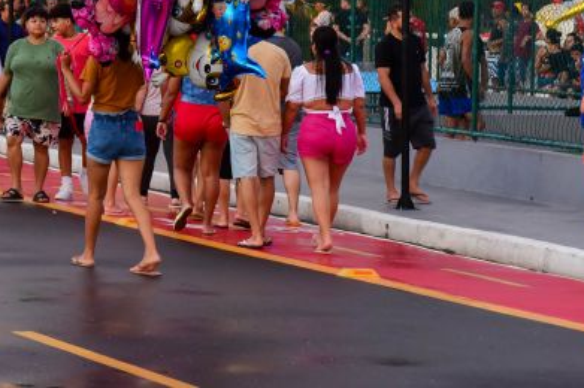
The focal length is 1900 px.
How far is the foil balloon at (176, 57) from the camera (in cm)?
1319.1
